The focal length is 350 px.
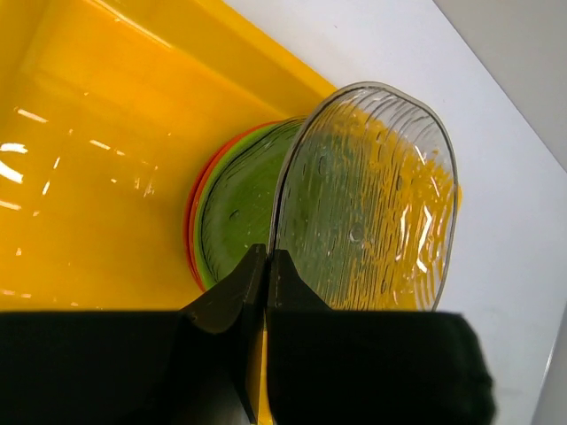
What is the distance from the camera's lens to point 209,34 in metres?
0.209

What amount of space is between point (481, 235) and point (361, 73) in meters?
0.311

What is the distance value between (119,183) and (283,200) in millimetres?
126

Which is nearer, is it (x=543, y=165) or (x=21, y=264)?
(x=21, y=264)

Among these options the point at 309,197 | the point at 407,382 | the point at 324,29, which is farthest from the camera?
the point at 324,29

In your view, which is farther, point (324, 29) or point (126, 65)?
point (324, 29)

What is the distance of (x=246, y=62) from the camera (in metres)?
0.227

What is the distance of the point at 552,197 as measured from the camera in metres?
0.602

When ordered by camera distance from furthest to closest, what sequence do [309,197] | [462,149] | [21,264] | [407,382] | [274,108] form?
[462,149], [274,108], [21,264], [309,197], [407,382]

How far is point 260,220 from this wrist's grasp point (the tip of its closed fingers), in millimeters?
84

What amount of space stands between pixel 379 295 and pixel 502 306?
0.473 meters

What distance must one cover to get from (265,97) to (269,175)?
0.075 meters

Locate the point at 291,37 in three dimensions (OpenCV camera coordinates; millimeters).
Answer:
(7, -148, 287)

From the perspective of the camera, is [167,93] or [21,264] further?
[167,93]

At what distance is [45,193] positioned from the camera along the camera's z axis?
0.675 feet

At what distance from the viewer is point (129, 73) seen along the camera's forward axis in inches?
8.74

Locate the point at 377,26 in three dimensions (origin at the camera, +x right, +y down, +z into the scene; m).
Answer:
(0.092, -0.185, 0.336)

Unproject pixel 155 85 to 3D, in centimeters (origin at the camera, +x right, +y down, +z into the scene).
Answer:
(-8.6, -8.7, 23.1)

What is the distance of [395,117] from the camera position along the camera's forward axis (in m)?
0.194

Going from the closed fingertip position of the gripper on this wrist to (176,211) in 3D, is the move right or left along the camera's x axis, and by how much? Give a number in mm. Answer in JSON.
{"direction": "left", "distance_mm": 71}

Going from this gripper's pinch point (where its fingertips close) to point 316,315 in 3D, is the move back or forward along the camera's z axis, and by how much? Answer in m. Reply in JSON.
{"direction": "back", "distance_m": 0.115}

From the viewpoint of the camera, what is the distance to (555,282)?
0.670 m

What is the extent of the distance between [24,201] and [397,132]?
220 millimetres

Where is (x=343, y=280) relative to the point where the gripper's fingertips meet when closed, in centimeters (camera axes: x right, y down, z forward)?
(3.9, 1.9, 4.1)

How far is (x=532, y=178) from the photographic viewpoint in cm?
55.2

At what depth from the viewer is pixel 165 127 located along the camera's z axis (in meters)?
0.238

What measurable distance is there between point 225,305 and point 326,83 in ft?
0.629
